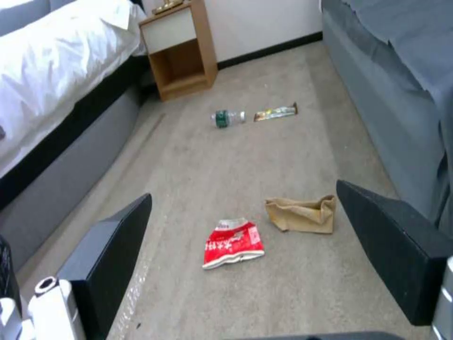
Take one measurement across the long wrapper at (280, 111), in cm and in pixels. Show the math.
True span ≈ 20.9 cm
Opposite edges: (254, 118), (297, 108)
Span in pixels = sqrt((297 - 254)^2 + (118 - 108)^2) = 44 px
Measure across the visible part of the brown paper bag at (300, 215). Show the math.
True span ≈ 16.9 cm
Opposite edges: (268, 217), (334, 214)
Span in pixels = sqrt((334 - 268)^2 + (217 - 214)^2) = 66 px
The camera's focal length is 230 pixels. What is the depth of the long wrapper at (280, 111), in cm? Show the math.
Depth = focal length * true span / span in pixels = 230 * 20.9 / 44 = 109.2 cm
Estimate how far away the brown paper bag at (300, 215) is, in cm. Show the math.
Depth = focal length * true span / span in pixels = 230 * 16.9 / 66 = 58.9 cm
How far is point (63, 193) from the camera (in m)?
1.00
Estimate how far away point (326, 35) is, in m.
1.29
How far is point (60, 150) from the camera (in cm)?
100.2
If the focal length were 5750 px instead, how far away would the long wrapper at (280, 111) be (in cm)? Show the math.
Depth = focal length * true span / span in pixels = 5750 * 20.9 / 44 = 2731.2 cm
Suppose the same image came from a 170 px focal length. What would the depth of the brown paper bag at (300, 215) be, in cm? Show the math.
Depth = focal length * true span / span in pixels = 170 * 16.9 / 66 = 43.5 cm
